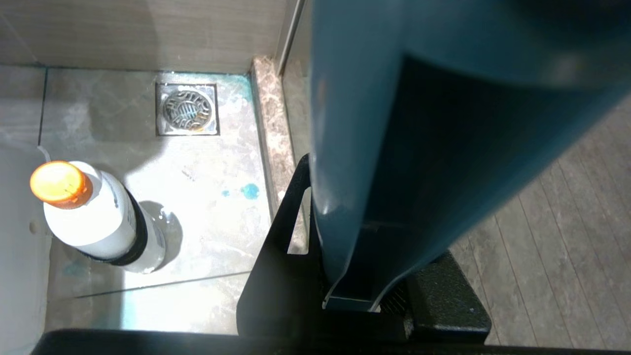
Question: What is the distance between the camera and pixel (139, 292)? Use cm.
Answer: 43.1 cm

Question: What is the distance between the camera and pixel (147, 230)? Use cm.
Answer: 34.6 cm

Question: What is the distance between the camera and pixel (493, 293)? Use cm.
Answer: 58.2 cm

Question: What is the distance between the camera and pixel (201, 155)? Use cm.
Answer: 52.4 cm

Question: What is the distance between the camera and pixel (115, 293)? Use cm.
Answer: 42.3 cm

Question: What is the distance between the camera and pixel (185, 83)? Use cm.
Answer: 55.8 cm

